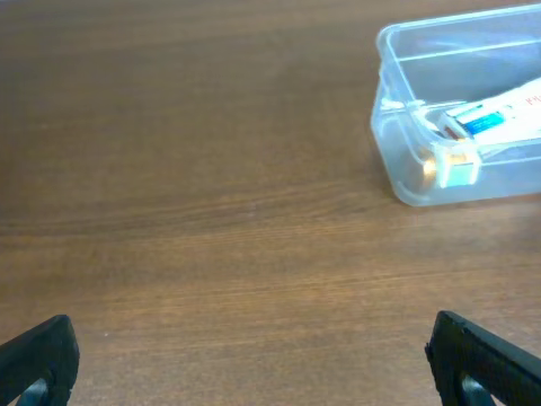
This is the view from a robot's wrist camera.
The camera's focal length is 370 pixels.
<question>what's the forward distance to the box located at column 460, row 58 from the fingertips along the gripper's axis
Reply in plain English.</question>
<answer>Looks like 28.6 centimetres.</answer>
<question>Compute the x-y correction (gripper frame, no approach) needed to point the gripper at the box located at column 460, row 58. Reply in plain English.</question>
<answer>Go 18.6 centimetres to the right and 4.6 centimetres up.</answer>
